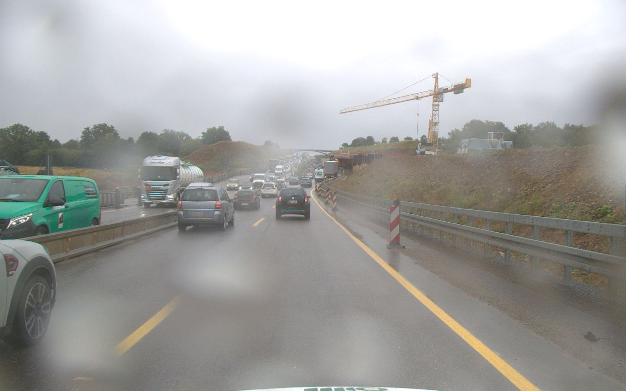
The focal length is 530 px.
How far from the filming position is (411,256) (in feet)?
41.8

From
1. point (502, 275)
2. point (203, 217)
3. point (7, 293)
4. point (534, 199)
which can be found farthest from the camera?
point (534, 199)

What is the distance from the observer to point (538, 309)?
7215 millimetres

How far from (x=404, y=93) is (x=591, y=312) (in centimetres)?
885

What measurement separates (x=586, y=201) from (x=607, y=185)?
3.20 feet

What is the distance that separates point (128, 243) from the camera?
15089 millimetres

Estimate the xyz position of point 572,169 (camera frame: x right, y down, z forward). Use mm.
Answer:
(12204, -1055, 25291)

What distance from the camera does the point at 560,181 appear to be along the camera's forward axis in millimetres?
24897

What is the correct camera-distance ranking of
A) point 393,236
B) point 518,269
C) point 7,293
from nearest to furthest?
point 7,293
point 518,269
point 393,236

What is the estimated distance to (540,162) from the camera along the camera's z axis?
29457 mm

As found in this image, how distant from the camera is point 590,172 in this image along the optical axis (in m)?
23.4

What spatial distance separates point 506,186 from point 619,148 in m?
6.66

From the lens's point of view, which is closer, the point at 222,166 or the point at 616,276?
the point at 616,276

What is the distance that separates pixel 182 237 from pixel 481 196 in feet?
61.5

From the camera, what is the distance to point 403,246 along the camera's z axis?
589 inches

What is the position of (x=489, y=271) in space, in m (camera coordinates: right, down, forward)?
(3.49, 1.54, 10.69)

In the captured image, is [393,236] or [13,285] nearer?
[13,285]

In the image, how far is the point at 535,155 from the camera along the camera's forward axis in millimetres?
31759

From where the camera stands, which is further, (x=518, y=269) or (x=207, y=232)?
(x=207, y=232)

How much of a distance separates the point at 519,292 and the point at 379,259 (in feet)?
13.5

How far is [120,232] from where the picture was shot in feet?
49.1

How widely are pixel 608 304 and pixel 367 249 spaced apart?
7620 mm

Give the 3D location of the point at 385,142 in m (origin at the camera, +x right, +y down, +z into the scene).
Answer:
(1.91, -1.36, 15.00)
